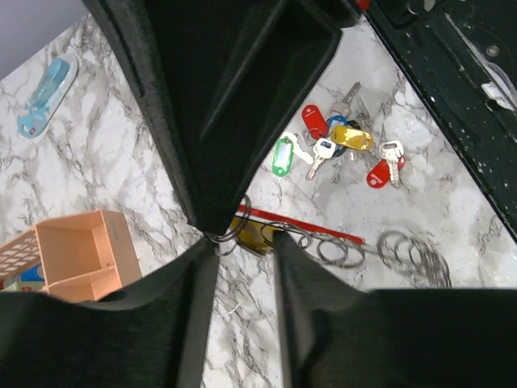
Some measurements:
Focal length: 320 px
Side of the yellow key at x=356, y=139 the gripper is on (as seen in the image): left
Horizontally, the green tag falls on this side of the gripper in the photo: right
